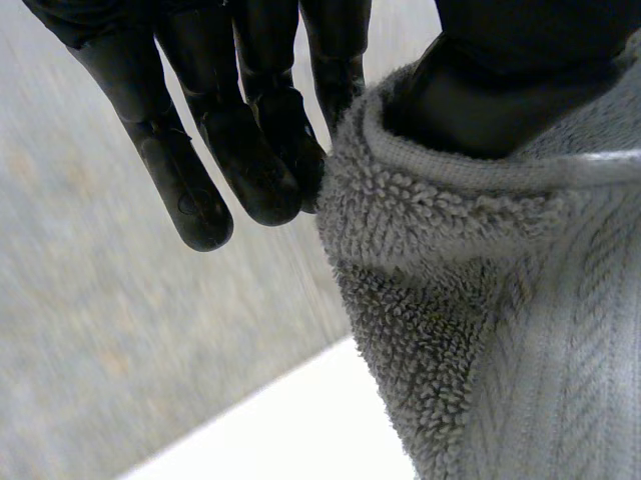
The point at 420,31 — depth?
I'd say 79.0 centimetres.
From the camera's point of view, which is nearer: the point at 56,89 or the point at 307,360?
Closer: the point at 56,89
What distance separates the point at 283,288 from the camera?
The point at 283,288 sits about 65.3 centimetres away.
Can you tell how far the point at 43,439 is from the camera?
That's 50.7 centimetres.
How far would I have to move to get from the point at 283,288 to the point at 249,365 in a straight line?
Around 13.4 centimetres.
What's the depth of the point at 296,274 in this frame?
Estimated at 66.4 centimetres.
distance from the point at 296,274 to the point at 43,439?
Estimated: 41.0 centimetres.
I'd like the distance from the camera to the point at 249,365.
The camera is 62.6 centimetres from the point at 249,365.
